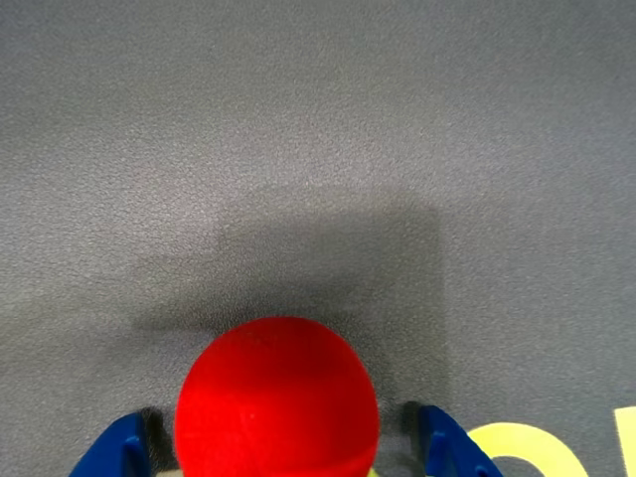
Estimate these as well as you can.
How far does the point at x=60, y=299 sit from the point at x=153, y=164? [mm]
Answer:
Roughly 54 mm in a straight line.
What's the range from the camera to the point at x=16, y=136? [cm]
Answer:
It's roughly 12.1 cm from the lens.
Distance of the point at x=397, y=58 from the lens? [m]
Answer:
0.133 m from the camera.
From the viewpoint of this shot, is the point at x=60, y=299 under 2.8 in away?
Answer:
No
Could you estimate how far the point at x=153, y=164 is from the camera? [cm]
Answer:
About 12.2 cm.
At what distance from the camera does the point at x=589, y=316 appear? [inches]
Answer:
Looks like 4.7 in.
